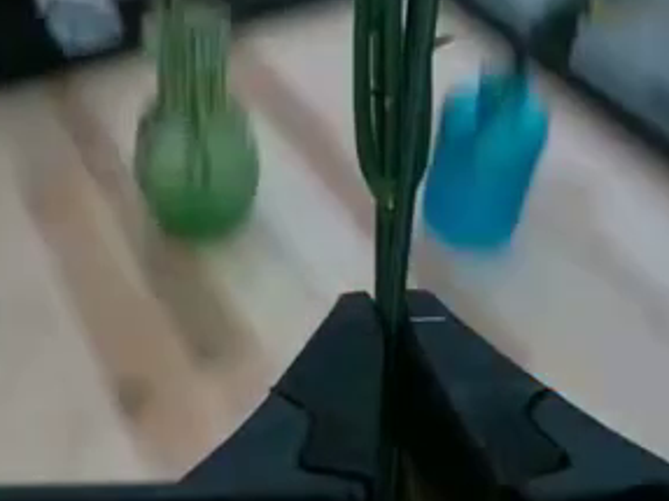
Of pixel (509,499) and pixel (346,241), the camera is closer to pixel (509,499).
The straight-line distance between pixel (441,80) and pixel (474,311) is 0.232 m.
Pixel (474,311) has a depth from the camera of 0.442 m.
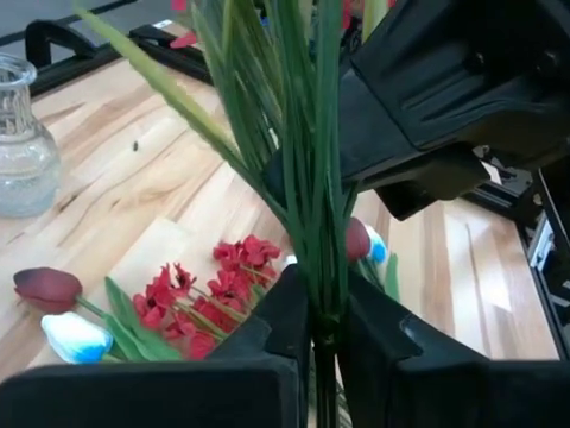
Of pixel (152,140) and pixel (119,356), the camera is closer to pixel (119,356).
The straight-line distance between pixel (152,140) and pixel (257,203) is 0.162 m.
Pixel (257,203) has a depth from the camera of 0.479 m.
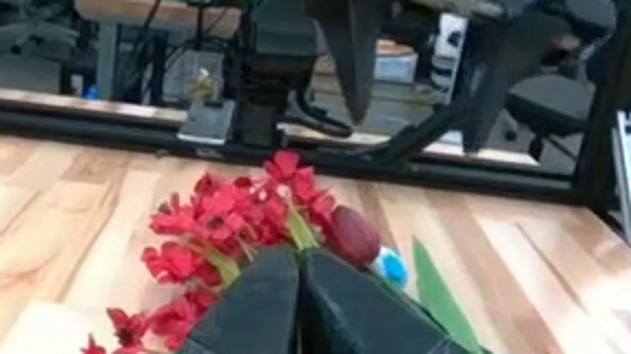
Of pixel (601,339) and pixel (561,206), the camera is closer to pixel (601,339).
The straight-line distance between pixel (547,164) and pixel (432,162) is 0.148 m.
Pixel (432,162) has a depth from the camera of 0.825 m.
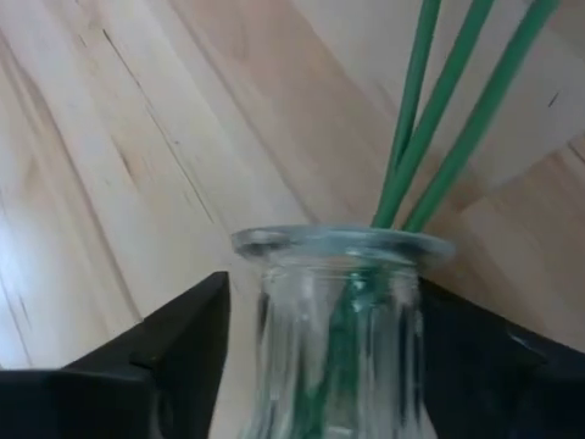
Of pixel (362,371) and pixel (255,295), the camera is closer to pixel (362,371).
The straight-line distance between pixel (577,118) and pixel (362,371) is 0.077 m.
Pixel (308,23) has a depth from the camera of 0.123 m.
